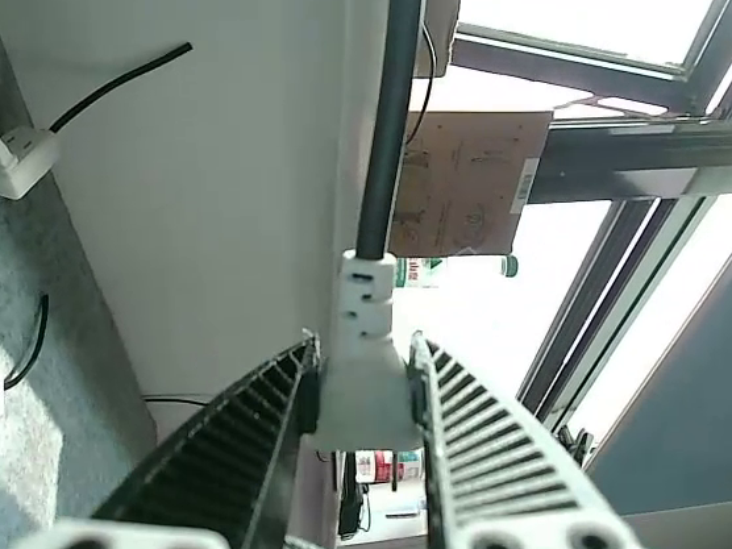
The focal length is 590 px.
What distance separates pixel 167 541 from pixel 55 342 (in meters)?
0.462

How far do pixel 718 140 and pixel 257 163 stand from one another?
1.909ft

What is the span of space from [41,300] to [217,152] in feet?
0.580

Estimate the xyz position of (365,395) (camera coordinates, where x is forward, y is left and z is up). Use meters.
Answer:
(0.126, 0.000, -0.026)

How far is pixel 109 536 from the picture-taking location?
0.240 feet

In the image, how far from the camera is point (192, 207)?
1.741ft

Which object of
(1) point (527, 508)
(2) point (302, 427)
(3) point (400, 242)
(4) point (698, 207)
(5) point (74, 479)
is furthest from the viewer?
(4) point (698, 207)

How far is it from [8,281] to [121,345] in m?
0.268

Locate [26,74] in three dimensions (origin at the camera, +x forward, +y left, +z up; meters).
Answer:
(0.425, 0.242, 0.143)

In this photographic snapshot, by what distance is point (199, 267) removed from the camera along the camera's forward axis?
23.14 inches

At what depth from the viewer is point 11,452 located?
1.279 feet

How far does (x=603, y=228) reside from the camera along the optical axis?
3.216 feet

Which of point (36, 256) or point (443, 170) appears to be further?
point (443, 170)

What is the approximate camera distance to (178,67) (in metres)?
0.433

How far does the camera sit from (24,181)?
368 millimetres

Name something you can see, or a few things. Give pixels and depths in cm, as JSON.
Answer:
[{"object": "white plug", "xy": [364, 398], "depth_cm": 12.6}]

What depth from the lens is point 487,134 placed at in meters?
0.565

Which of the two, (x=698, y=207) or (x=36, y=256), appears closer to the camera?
(x=36, y=256)
